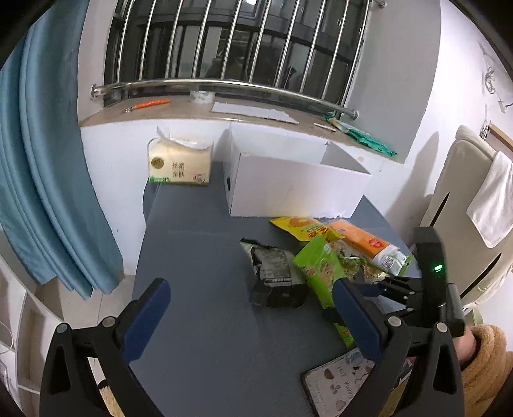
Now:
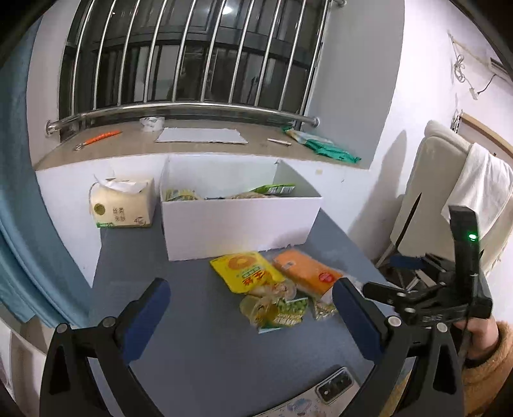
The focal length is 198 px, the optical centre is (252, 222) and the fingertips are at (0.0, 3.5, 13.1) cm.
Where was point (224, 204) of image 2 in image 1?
[293, 164]
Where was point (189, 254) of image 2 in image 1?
[252, 211]
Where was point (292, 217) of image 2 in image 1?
[344, 189]
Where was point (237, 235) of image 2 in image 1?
[296, 200]
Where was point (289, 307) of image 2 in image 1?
[347, 261]
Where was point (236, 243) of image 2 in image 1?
[294, 208]
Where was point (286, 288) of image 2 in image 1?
[342, 248]
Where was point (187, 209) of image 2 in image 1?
[262, 163]
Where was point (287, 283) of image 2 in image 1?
[342, 244]
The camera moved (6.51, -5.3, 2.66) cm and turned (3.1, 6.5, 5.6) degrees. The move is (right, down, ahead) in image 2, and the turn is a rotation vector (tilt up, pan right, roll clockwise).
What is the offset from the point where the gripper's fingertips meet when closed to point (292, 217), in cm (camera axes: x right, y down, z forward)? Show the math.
Same point in image 1: (344, 189)
Lens distortion: too large to triangulate
Estimated depth ≈ 35.0 cm
Right of the camera ≈ 7.2 cm
Down from the camera ≈ -0.8 cm
Offset = (right, down, depth) - fingertips = (7.2, -0.8, 35.0) - (0.0, 3.5, 13.1) = (7.2, -4.3, 21.9) cm
Between the fingers? no
